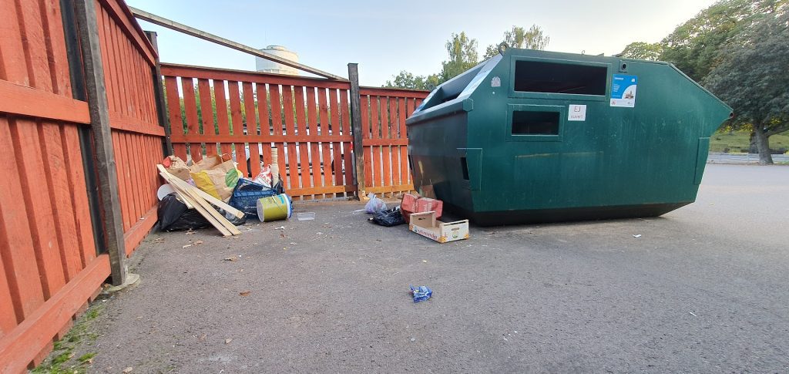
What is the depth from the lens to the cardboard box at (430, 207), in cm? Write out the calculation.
Edges: (416, 204), (442, 209)
Real size parallel to the image plane ≈ 32.0 cm
Apparent size = √((442 - 416)² + (209 - 204)²) = 26 px
Focal length ≈ 310 px
Distance = focal length × real size / apparent size = 310 × 32.0 / 26 = 381.5 cm
